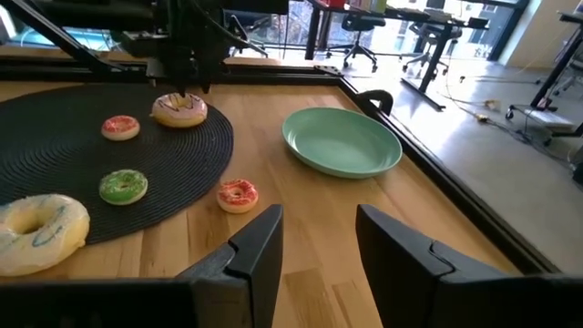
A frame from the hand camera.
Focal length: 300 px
Q1. Suppose the small red-pink donut at x=238, y=196 leans over sideways onto the green donut at x=124, y=183. Which side of the small red-pink donut at x=238, y=196 should be propped, right or left, camera's view?
A1. left

Q2. If a tracker's offset is estimated x minus true x (rightward positive), and it put the estimate on the small red-pink donut at x=238, y=196 when the truth was the green donut at x=124, y=183, is the offset negative or positive?
A2. positive

